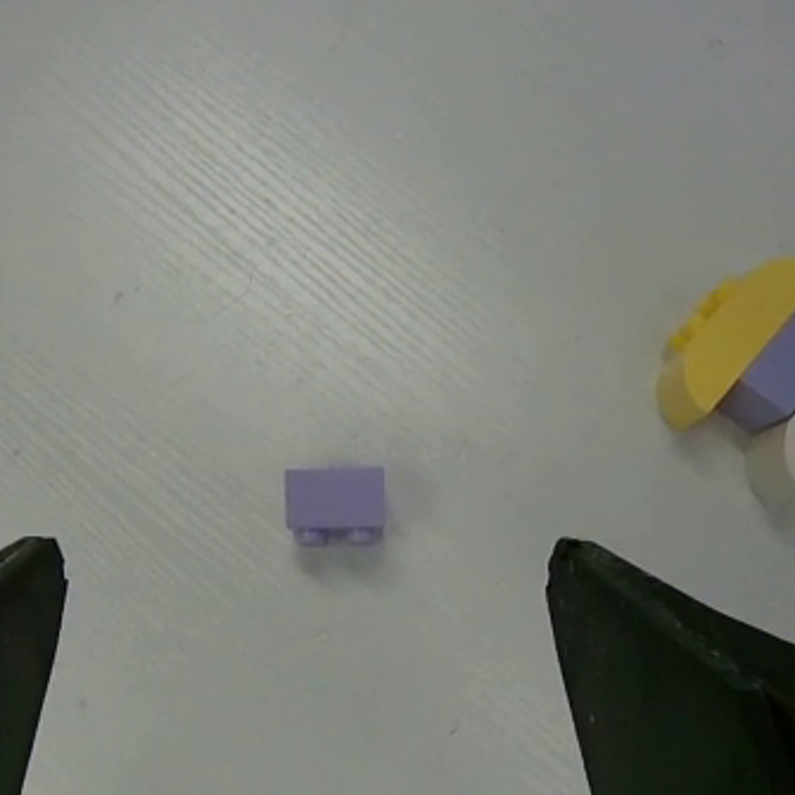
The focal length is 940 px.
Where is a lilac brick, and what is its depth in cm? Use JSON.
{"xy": [335, 504], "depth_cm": 29.6}
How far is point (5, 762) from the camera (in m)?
0.124
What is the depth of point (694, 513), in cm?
31.6
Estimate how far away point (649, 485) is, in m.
0.319
